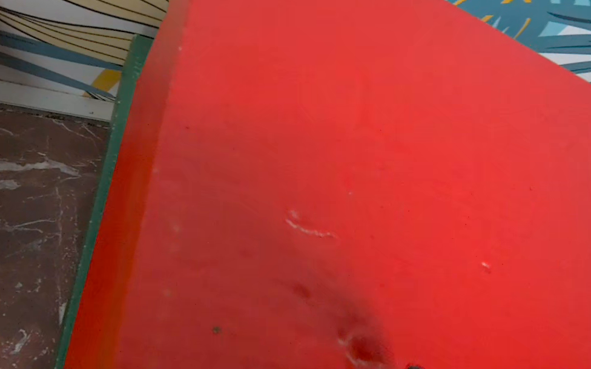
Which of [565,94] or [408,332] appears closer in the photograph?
[408,332]

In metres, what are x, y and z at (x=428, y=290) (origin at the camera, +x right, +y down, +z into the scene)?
(0.035, 0.027, 0.120)

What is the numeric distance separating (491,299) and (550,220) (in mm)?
61

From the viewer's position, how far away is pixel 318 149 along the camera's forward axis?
0.381 ft

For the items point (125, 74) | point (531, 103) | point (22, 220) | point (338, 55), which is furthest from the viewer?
point (22, 220)

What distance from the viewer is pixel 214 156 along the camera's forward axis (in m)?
0.094

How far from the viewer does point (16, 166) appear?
1.014ft

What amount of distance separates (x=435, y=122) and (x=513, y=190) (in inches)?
1.71

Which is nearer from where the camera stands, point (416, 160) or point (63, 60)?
point (416, 160)

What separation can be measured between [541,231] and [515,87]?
6.3 centimetres

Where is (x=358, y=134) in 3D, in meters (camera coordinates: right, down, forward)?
(0.018, -0.015, 0.128)

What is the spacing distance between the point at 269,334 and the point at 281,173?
0.121 ft

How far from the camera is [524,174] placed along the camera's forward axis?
179 mm

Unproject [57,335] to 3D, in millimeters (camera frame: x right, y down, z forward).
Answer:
(-180, 107, 293)

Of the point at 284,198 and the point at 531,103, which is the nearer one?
the point at 284,198

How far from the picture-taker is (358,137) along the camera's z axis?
128mm

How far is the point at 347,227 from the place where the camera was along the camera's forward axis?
0.111 m

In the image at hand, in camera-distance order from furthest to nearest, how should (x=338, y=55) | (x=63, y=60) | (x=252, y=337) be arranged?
(x=63, y=60) > (x=338, y=55) > (x=252, y=337)

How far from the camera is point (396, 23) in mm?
162

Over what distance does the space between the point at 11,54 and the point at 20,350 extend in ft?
0.734

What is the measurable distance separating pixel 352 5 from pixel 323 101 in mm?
47

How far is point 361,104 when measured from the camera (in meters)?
0.134

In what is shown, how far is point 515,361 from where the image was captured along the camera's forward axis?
5.21 inches
